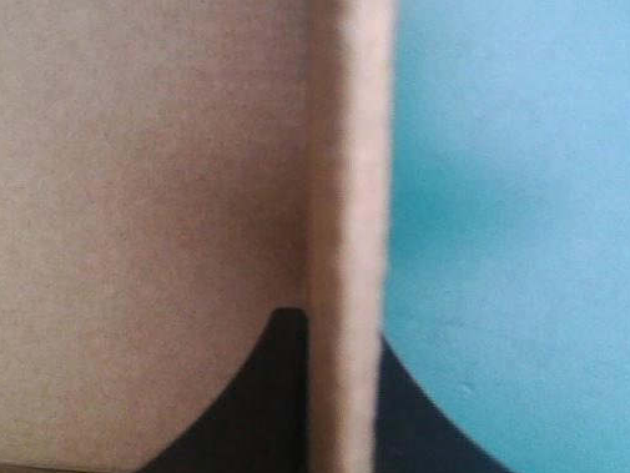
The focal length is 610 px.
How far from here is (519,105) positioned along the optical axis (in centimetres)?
14.7

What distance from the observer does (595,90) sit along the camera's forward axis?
14.5 cm

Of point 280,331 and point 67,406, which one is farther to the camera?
point 67,406

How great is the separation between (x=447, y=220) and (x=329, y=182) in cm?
3.1

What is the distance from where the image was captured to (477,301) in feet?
0.54

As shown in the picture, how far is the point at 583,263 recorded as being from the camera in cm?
15.8

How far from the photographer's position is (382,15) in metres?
0.14

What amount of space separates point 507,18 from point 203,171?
0.08 meters

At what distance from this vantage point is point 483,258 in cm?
16.0

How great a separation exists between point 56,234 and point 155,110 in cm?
4.1

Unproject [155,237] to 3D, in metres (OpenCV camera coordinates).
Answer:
(-0.040, 0.000, 0.156)

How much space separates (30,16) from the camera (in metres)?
0.14

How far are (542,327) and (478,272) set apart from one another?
2.3 centimetres

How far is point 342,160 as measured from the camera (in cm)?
15.3

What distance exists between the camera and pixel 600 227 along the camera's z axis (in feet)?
0.51

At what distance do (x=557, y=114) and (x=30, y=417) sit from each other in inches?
6.18

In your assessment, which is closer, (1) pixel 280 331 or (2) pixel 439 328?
(1) pixel 280 331

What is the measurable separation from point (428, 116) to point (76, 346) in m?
0.11

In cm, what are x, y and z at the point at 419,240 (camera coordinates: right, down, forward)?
(2.7, 0.1, 15.9)

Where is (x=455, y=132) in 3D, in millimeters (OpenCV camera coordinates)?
(35, -26, 150)
